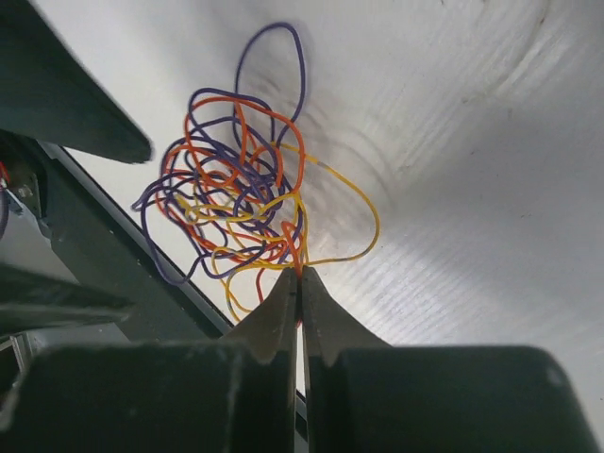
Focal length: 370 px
> The surface at x=133, y=316 to the surface at x=505, y=157, how far?
a. 50.1 cm
b. 23.2 cm
c. 34.1 cm
c
> Which is further off, the surface at x=57, y=85 or the surface at x=133, y=316?
a. the surface at x=133, y=316
b. the surface at x=57, y=85
a
> In this image, which is closer: the surface at x=502, y=111 or the surface at x=327, y=272?
a. the surface at x=327, y=272
b. the surface at x=502, y=111
b
> Depth of the surface at x=505, y=157 from the viewer?
a. 49.5 cm
b. 12.0 cm
c. 24.4 cm
d. 5.9 cm
b
> depth from camera for the surface at x=428, y=322
a. 16.4 cm
b. 23.1 cm
a
> How far is the surface at x=97, y=276 from where the picture was taken?
a. 60.8 cm
b. 36.3 cm
b
> Let me check the distance from the surface at x=97, y=276 to the surface at x=502, y=111.
a. 37.4 cm
b. 54.7 cm
a
